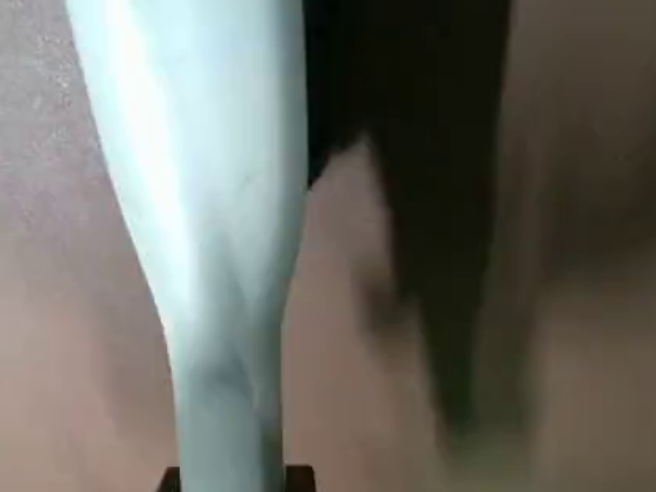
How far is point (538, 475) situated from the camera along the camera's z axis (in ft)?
0.695

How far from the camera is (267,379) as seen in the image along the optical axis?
0.387 ft

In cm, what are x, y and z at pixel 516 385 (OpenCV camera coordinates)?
(5.8, 4.3, 19.2)

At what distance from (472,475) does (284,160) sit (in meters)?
0.159

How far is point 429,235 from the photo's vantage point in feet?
0.551

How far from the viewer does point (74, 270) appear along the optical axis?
192 millimetres

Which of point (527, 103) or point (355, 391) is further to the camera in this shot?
point (355, 391)

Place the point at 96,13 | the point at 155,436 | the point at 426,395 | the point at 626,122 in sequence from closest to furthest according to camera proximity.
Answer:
the point at 96,13
the point at 626,122
the point at 426,395
the point at 155,436

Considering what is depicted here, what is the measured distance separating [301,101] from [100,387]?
15.9 centimetres

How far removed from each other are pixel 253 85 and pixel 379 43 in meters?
0.056

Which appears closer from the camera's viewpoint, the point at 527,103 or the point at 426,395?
the point at 527,103

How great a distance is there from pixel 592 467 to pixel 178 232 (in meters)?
0.171

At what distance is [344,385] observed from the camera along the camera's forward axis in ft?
0.663

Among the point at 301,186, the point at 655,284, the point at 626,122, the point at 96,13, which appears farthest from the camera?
the point at 655,284

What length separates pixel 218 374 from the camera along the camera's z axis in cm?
11.3

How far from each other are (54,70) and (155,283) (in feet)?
0.261

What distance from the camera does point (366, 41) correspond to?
0.143 meters

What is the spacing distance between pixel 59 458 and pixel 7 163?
140 mm

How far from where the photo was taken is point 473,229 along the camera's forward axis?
0.165 m

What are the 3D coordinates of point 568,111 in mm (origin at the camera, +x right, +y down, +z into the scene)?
(55, -31, 146)

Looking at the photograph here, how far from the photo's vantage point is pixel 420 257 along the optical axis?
0.564 ft

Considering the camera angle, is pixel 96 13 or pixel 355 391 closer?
pixel 96 13

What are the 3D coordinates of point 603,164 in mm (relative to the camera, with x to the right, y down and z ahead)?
(65, -19, 152)
